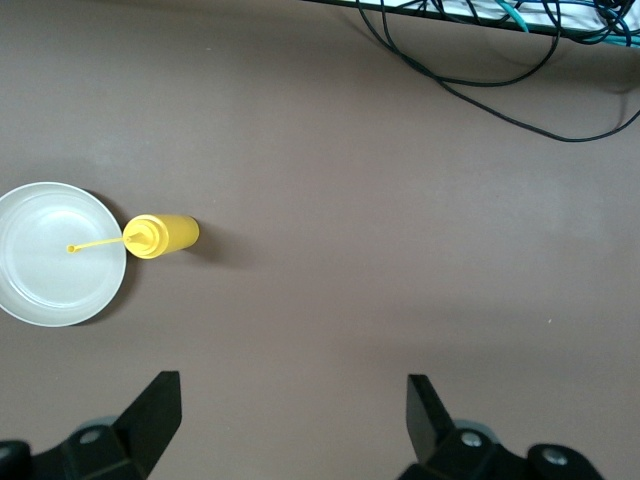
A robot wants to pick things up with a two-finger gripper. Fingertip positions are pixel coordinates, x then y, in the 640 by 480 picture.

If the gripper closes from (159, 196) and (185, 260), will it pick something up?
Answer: No

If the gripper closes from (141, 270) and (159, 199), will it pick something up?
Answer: Yes

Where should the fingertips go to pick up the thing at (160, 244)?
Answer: [[149, 205], [156, 265]]

